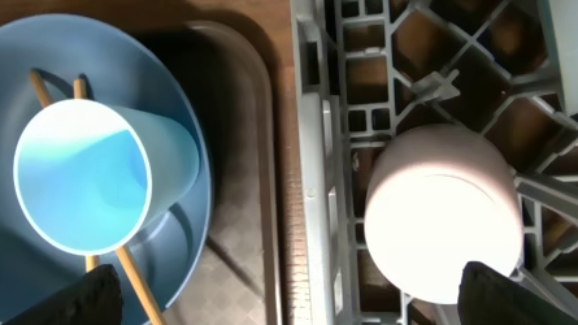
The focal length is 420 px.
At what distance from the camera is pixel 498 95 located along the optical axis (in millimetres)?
240

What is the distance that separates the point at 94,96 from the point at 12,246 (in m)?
0.122

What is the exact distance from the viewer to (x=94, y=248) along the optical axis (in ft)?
0.671

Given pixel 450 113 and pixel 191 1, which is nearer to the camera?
pixel 450 113

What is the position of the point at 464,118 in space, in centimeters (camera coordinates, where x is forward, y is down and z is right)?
(24.3, -2.5, 10.1)

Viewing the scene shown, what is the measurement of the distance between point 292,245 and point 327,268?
106 millimetres

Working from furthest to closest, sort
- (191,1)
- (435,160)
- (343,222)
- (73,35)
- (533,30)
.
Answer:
(191,1), (73,35), (533,30), (343,222), (435,160)

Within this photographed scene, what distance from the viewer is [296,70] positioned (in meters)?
0.168

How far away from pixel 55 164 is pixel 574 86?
24.1 cm

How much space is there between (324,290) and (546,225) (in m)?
0.146

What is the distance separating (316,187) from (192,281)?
0.162 meters

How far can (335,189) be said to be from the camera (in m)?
0.204

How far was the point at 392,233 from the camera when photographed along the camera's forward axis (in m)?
0.164

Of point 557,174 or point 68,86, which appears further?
point 68,86

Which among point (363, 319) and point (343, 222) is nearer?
point (343, 222)

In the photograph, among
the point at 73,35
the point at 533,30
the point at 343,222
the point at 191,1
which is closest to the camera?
the point at 343,222

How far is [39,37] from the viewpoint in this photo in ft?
0.847

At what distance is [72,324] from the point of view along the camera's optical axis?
0.240ft

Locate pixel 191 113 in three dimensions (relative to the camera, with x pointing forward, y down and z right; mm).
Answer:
(227, -26, -53)

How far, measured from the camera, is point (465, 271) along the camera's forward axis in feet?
0.309

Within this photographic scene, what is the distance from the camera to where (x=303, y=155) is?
0.560 ft

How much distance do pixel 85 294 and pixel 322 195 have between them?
107 millimetres

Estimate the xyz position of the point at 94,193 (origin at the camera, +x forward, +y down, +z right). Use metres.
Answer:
(0.257, 0.019, -0.120)
